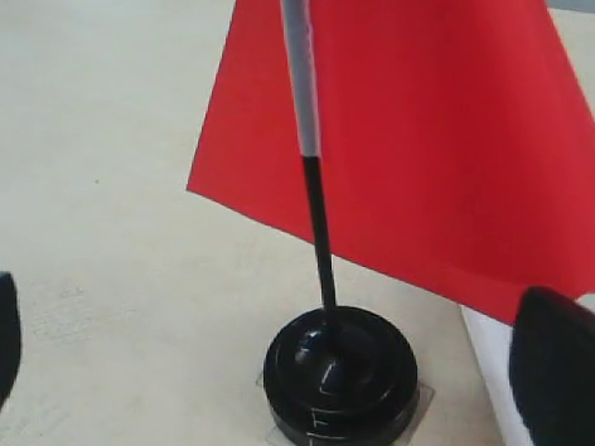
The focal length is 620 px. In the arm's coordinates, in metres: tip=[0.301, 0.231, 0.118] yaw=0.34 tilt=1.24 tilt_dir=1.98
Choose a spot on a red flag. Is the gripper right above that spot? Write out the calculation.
Red flag: at (473, 184)
Going straight down, the gripper lands: below the picture
Gap right in the picture ~ 0.057 m
Gap up in the picture ~ 0.059 m
Picture right, in the arm's axes = (cos(yaw), sin(yaw)) = (cos(0.34), sin(0.34)) = (0.943, 0.333)
Picture up, in the arm's axes = (-sin(yaw), cos(yaw)) = (-0.333, 0.943)
Move = gap right * picture right + gap up * picture up = 0.057 * (0.943, 0.333) + 0.059 * (-0.333, 0.943) = (0.034, 0.075) m
Target = tip + move = (0.301, 0.231) + (0.034, 0.075) = (0.335, 0.306) m
Length of the move = sqrt(0.034**2 + 0.075**2) = 0.082 m
Lined up (within 0.02 m)? 0.082 >= 0.02, so no
